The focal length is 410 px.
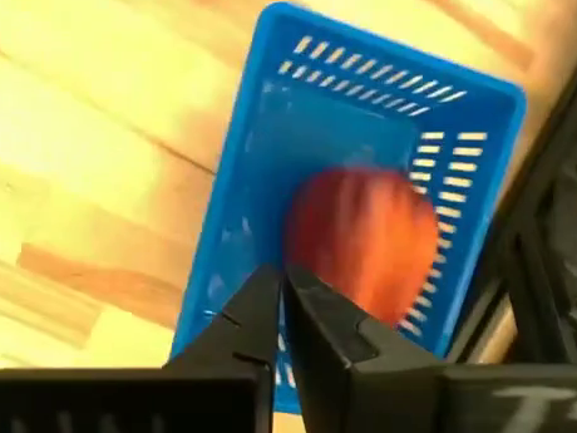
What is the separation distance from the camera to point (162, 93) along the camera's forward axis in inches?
7.67

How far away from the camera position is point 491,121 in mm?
186

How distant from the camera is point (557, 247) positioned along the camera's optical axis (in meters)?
0.222

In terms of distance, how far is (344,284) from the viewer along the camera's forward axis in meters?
0.172

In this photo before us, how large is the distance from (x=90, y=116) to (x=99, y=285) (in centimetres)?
8.6

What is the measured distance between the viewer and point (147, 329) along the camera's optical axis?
0.215 m

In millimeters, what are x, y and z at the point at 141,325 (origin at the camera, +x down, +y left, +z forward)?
(59, 79, 214)

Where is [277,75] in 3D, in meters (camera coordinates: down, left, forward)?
(-0.066, 0.005, 0.194)

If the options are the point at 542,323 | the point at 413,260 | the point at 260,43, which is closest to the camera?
the point at 260,43

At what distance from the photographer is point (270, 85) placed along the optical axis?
19.6 cm

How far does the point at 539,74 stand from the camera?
0.783 ft

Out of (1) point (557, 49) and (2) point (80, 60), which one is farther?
(1) point (557, 49)

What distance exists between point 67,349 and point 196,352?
7.32 inches

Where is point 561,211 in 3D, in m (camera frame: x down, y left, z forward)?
(-0.003, -0.142, 0.229)

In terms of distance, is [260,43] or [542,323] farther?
[542,323]

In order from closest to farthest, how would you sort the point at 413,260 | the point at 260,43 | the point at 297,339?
the point at 297,339
the point at 260,43
the point at 413,260

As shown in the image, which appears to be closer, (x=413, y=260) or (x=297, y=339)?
(x=297, y=339)

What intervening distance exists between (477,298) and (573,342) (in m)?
0.048

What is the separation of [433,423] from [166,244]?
18.5 cm

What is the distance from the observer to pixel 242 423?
0.036 meters

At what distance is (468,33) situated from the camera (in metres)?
0.224

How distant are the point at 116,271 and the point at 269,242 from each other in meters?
0.081

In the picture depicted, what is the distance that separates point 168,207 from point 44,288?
0.076m
